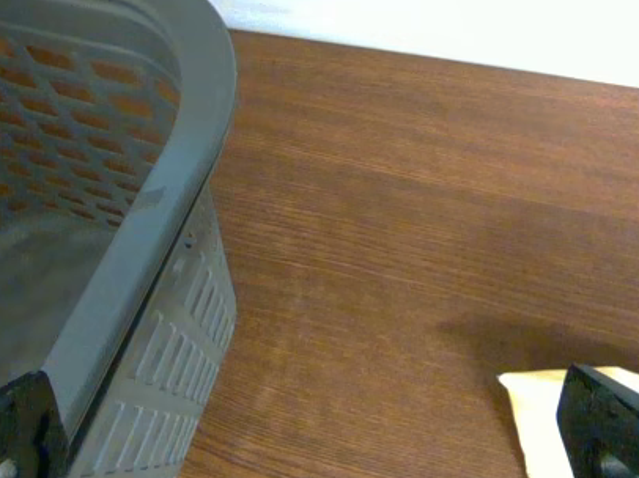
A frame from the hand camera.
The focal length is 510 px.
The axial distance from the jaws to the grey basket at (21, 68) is 8.0 inches.
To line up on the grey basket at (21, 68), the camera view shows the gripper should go up.
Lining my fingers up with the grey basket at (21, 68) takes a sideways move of 6.0 inches to the left.
